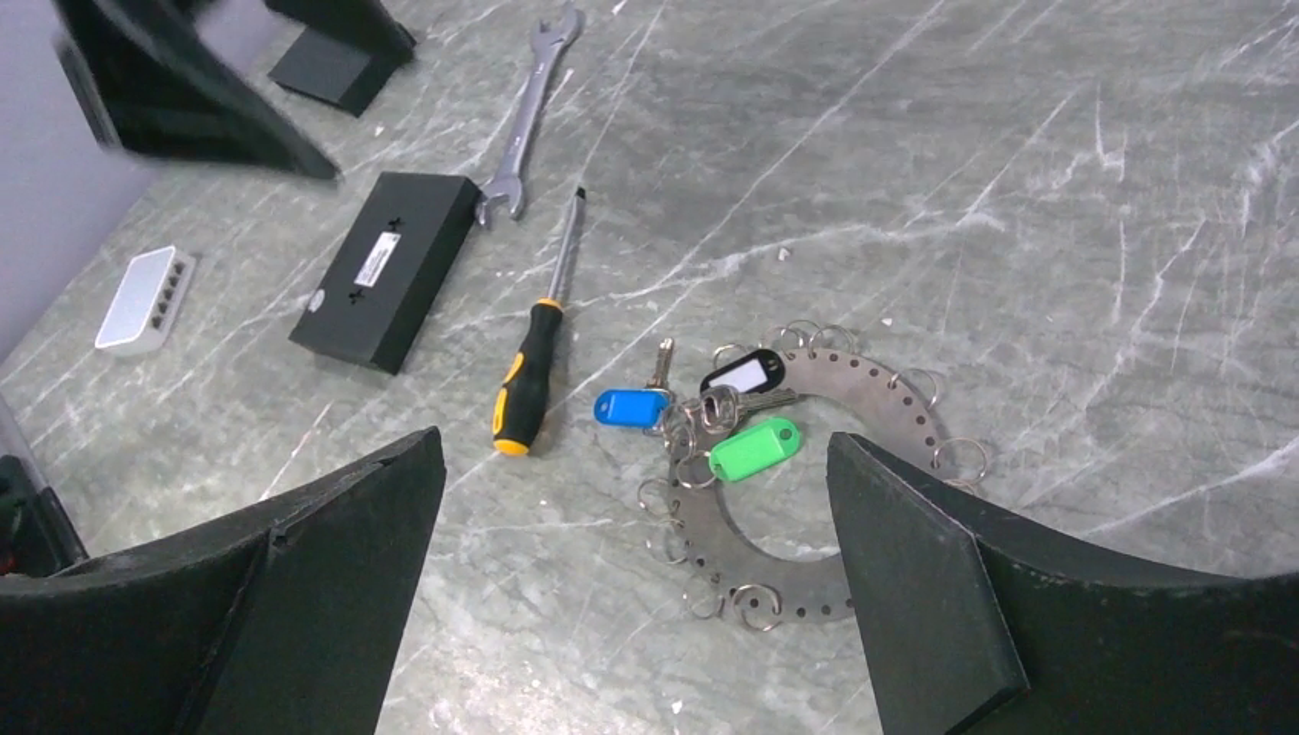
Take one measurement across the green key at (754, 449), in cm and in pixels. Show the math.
Real size ≈ 4.8 cm
Edge pixels: (713, 468), (797, 430)
Size in pixels = √((797 - 713)² + (468 - 430)²) = 92 px
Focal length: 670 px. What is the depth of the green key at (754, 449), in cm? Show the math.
Depth = focal length × real size / size in pixels = 670 × 4.8 / 92 = 35.0 cm
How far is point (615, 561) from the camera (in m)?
0.358
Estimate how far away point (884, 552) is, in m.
0.111
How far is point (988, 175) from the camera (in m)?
0.366
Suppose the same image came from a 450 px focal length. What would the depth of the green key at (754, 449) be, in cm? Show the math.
Depth = focal length × real size / size in pixels = 450 × 4.8 / 92 = 23.5 cm
